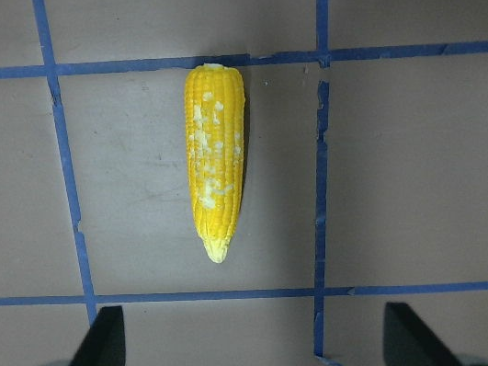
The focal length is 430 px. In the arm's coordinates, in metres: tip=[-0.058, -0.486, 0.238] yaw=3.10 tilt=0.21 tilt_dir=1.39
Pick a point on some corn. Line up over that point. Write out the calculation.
Corn: pixel (215, 170)
Spot straight below the gripper: (239, 154)
Error right in the image ≈ -0.021 m
Error up in the image ≈ -0.012 m
Image right, in the arm's axes = (cos(yaw), sin(yaw)) = (cos(3.10), sin(3.10)) = (-0.999, 0.042)
Image up, in the arm's axes = (-sin(yaw), cos(yaw)) = (-0.042, -0.999)
Move = error right * image right + error up * image up = -0.021 * (-0.999, 0.042) + (-0.012) * (-0.042, -0.999) = (0.021, 0.011) m
New position = tip + move = (-0.058, -0.486) + (0.021, 0.011) = (-0.037, -0.475) m
Length of the move = sqrt(0.021^2 + 0.011^2) = 0.024 m
Lined up before moving (within 0.02 m)? 0.024 >= 0.02, so no
